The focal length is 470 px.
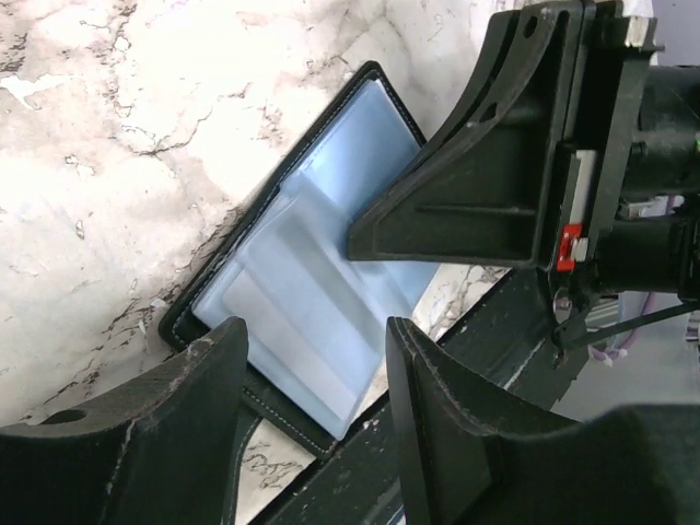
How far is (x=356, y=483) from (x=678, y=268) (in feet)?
0.941

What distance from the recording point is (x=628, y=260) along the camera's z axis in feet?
1.232

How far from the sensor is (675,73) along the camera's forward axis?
0.192 m

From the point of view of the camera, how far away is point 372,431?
240 millimetres

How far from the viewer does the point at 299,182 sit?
0.646 feet

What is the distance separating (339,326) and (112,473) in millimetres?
158

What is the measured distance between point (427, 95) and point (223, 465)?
216 mm

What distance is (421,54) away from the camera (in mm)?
256

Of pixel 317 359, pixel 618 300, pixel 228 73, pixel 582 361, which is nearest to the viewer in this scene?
pixel 228 73

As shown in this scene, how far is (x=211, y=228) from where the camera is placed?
0.577ft

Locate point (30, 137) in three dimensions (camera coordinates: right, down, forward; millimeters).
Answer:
(-93, -37, 136)

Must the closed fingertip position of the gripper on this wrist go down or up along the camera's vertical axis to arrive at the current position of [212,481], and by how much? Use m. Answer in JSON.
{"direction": "down", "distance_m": 0.027}

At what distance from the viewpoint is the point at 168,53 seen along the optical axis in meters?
0.163

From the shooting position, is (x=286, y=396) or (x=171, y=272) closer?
(x=171, y=272)

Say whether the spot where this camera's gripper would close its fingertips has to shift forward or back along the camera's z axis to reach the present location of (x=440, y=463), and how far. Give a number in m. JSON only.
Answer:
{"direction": "back", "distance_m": 0.074}

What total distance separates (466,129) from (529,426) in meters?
0.146

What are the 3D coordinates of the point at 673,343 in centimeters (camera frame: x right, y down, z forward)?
(41.0, 10.3, 60.1)

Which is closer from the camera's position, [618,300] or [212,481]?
[212,481]

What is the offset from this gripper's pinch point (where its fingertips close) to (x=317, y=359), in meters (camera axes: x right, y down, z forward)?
(-0.004, 0.022, 0.057)

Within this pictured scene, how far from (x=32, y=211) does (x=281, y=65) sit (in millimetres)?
110

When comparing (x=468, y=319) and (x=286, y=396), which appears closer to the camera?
(x=286, y=396)

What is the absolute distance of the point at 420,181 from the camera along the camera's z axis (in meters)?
0.195

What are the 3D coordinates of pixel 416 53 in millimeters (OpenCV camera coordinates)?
(35, -111, 253)

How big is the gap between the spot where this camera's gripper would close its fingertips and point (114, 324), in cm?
6.7

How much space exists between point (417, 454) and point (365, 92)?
6.72 inches

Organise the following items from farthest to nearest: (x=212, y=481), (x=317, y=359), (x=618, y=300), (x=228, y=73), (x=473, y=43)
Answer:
(x=618, y=300)
(x=473, y=43)
(x=317, y=359)
(x=228, y=73)
(x=212, y=481)

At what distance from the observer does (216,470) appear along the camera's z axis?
10.4cm
